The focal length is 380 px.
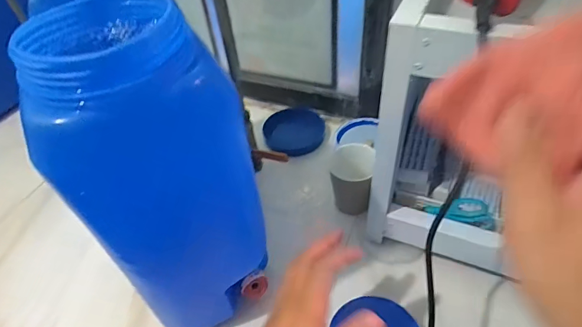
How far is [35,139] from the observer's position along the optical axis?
0.27 m

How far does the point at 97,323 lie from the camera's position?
0.55m

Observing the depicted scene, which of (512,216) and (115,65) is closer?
(512,216)

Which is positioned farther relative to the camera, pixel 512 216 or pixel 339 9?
pixel 339 9

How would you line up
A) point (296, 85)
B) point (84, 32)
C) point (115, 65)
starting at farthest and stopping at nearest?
point (296, 85) → point (84, 32) → point (115, 65)

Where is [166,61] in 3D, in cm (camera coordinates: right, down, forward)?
(-8.7, -7.2, 26.8)

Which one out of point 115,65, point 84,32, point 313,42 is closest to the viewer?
point 115,65

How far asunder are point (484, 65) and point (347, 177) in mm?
405

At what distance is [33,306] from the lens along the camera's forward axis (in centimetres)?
57.9

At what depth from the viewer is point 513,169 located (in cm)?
19.9

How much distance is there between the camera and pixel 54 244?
0.64m

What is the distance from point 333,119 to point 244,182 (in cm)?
43.7

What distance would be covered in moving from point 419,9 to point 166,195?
0.980 ft

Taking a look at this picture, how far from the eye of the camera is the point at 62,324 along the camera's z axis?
558mm

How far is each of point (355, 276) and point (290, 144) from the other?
0.29 meters

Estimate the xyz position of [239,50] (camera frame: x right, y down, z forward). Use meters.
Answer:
(-0.107, -0.235, 0.797)

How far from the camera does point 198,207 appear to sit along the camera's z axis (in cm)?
39.1

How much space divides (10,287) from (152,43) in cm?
56.3

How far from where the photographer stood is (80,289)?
587 mm

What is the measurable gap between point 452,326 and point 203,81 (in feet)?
1.51

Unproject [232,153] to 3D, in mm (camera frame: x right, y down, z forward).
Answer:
(-56, -9, 365)

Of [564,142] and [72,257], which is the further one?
[72,257]

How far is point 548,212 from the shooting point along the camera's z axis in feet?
0.60
